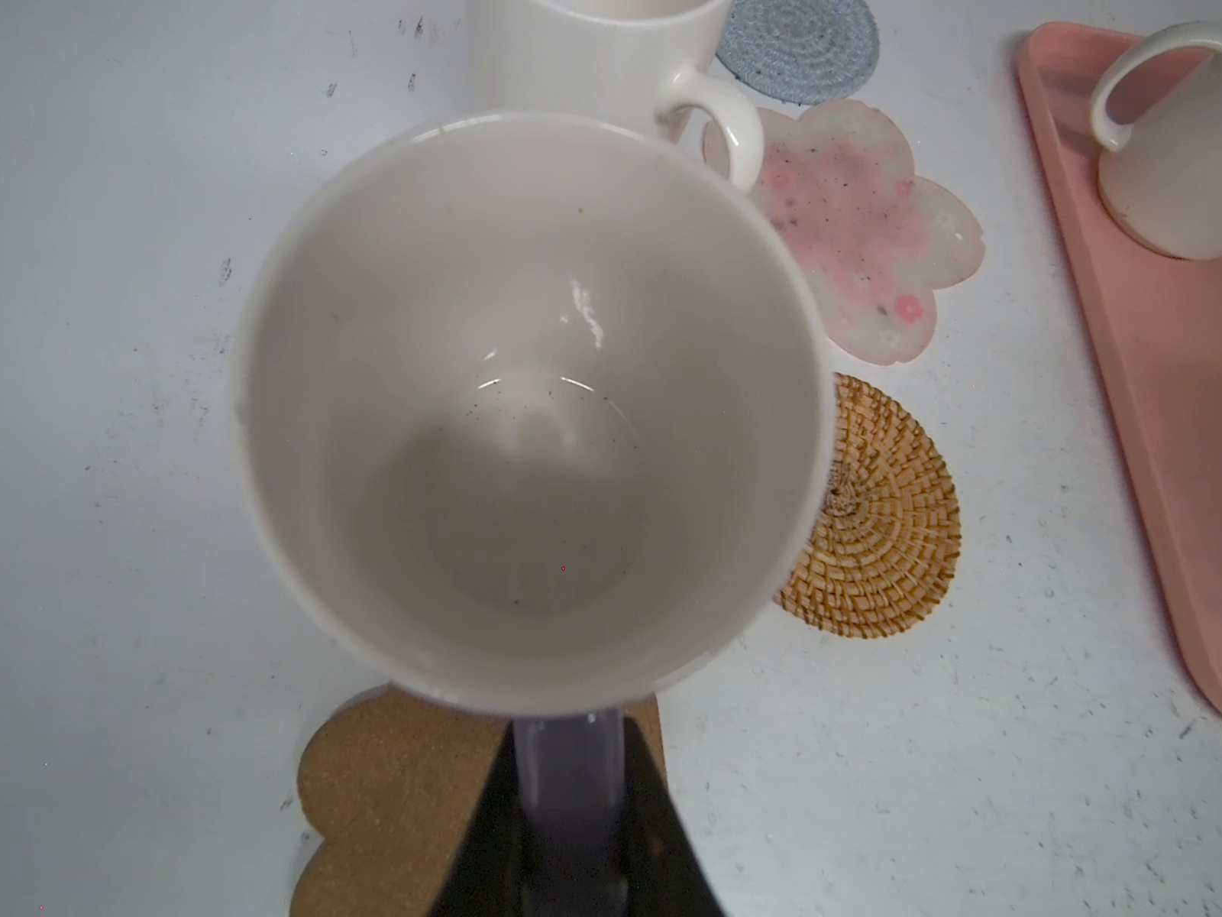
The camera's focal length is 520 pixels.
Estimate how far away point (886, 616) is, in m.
0.201
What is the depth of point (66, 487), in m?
0.189
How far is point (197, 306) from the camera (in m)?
0.216
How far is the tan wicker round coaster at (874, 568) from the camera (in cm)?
22.2
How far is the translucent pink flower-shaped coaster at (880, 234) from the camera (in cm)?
27.6
